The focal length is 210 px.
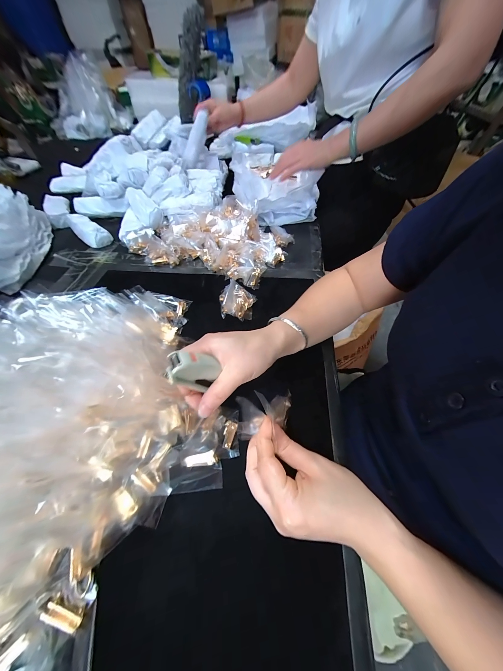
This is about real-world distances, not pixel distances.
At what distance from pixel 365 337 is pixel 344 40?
2.185 ft

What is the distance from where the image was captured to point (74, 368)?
0.28m

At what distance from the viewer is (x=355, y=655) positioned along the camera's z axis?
0.17 meters

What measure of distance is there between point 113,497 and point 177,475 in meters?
0.07

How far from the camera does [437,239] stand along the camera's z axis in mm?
203

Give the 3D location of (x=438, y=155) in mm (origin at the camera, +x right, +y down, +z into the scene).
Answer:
(429, -412, 491)

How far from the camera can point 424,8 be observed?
0.37 metres

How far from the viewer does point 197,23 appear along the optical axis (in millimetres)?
859

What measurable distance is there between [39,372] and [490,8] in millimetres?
801

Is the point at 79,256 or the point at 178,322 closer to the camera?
the point at 178,322

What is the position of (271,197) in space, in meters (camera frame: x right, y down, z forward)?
(0.050, -0.337, 0.526)

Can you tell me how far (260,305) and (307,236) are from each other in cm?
27.3

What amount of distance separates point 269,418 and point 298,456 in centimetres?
4.4

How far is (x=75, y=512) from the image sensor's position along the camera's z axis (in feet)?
0.69

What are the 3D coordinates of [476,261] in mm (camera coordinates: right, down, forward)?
(176, -58, 168)

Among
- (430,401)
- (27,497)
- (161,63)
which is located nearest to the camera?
(430,401)

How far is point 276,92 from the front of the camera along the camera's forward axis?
2.011ft

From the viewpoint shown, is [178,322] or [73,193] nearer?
[178,322]

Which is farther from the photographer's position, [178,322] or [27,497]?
[178,322]

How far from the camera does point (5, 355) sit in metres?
0.27

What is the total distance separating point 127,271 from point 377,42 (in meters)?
0.65

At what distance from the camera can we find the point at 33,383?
10.21 inches

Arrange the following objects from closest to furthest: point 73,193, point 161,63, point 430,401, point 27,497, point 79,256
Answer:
point 430,401, point 27,497, point 79,256, point 73,193, point 161,63
